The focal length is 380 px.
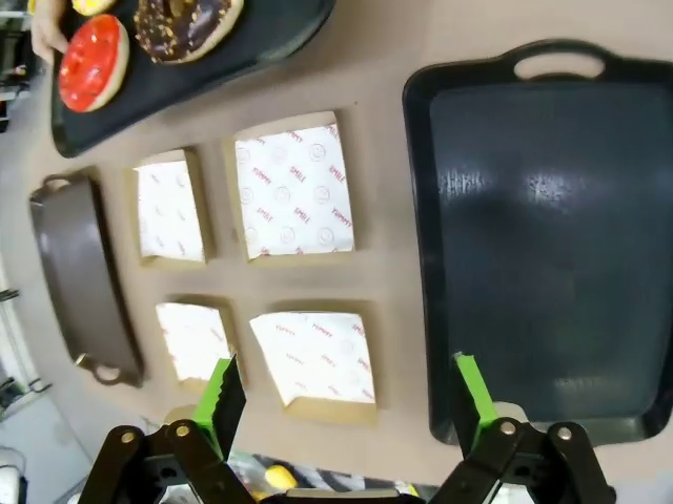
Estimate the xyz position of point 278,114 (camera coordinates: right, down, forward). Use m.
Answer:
(-0.062, -0.155, 0.381)

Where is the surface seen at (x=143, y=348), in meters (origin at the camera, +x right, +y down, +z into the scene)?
(-0.331, 0.149, 0.583)

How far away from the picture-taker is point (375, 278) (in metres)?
0.393

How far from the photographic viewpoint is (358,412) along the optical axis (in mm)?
439

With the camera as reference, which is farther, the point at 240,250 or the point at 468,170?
the point at 240,250

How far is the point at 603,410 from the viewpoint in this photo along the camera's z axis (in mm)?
332

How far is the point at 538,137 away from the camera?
29.2cm

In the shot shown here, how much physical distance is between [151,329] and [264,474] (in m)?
0.452

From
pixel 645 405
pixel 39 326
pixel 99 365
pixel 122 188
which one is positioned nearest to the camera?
pixel 645 405

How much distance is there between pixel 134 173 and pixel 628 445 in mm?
759

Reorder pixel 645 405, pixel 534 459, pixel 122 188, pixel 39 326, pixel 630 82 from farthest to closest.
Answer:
pixel 39 326
pixel 122 188
pixel 645 405
pixel 630 82
pixel 534 459

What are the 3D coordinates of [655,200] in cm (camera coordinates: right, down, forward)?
(29.4, -5.6, 26.0)

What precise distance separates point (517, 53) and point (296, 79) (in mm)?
219

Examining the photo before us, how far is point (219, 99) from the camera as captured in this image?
40.0cm

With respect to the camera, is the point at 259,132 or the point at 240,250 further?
the point at 240,250

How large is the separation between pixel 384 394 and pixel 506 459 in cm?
37.2

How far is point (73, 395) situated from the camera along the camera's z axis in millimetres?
2735

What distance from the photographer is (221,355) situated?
0.499 m

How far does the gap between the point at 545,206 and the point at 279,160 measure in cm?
27.0

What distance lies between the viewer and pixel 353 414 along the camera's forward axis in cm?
43.9

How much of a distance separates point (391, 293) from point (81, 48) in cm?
42.4

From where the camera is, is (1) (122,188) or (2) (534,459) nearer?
(2) (534,459)

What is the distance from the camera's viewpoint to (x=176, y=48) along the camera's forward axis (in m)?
0.260
